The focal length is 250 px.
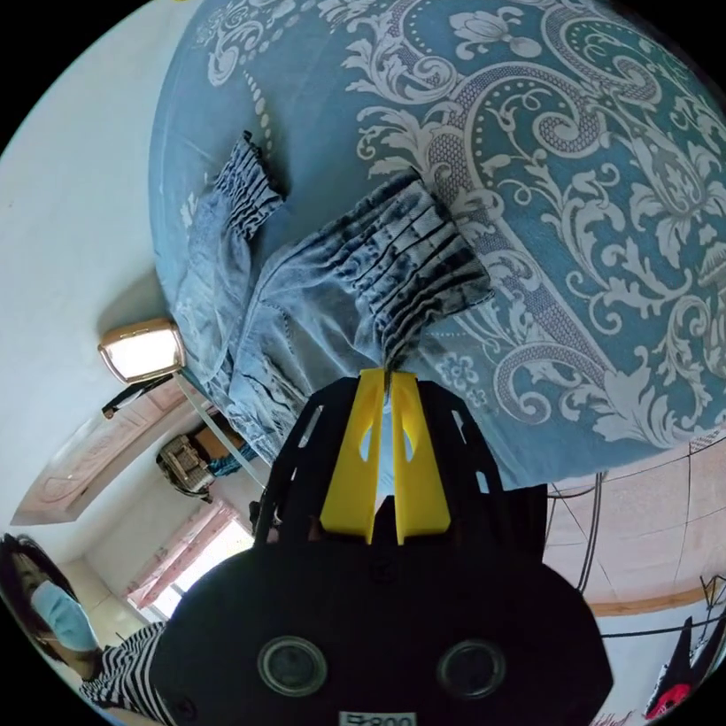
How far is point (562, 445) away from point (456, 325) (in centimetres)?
13.4

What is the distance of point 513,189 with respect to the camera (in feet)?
0.340

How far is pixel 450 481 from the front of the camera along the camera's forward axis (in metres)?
0.066

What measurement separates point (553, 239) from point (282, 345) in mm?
326

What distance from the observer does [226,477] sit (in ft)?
8.825

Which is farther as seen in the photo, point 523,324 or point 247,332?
point 247,332

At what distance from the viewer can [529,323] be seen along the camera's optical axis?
136 mm

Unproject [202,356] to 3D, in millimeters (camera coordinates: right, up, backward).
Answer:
(-494, 27, -676)

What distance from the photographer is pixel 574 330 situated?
0.117 metres

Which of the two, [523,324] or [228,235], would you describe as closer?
[523,324]

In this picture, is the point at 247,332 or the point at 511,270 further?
the point at 247,332

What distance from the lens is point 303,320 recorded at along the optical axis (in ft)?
0.907

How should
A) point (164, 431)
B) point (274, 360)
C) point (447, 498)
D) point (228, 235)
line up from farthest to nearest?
point (164, 431)
point (274, 360)
point (228, 235)
point (447, 498)

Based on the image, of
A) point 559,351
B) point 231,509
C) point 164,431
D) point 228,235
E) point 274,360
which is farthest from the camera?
point 231,509

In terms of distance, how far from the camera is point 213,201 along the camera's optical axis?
0.248 meters

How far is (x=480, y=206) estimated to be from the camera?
0.396ft

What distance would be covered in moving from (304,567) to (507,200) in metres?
0.180

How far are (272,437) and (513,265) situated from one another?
67.3 cm

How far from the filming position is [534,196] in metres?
0.099

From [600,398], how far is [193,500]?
11.653 ft

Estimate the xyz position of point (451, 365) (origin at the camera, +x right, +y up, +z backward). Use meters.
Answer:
(0.071, -0.001, -0.191)

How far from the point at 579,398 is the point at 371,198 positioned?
202 millimetres

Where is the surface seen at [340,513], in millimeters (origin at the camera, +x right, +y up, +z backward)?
(-7, -41, -60)
